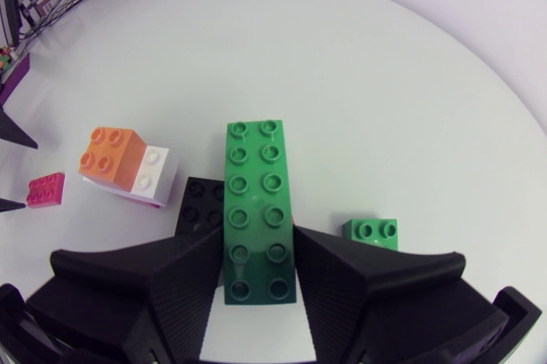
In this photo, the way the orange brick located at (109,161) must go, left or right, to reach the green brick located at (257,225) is right.
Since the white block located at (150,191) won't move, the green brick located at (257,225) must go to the left in the image to meet it.
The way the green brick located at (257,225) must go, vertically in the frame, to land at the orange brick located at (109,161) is up.
